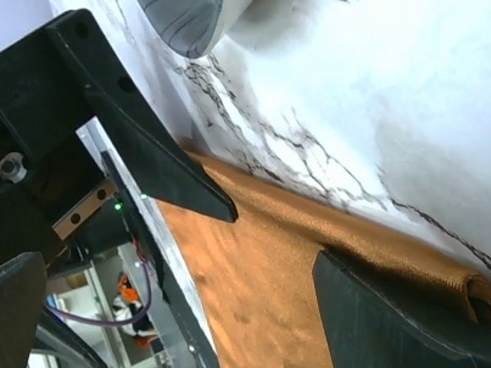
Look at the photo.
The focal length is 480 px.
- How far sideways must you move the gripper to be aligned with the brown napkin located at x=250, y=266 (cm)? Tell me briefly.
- From here, 3.0 centimetres to the right.
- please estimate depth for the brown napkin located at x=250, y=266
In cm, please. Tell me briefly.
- I'd estimate 22.2 centimetres.
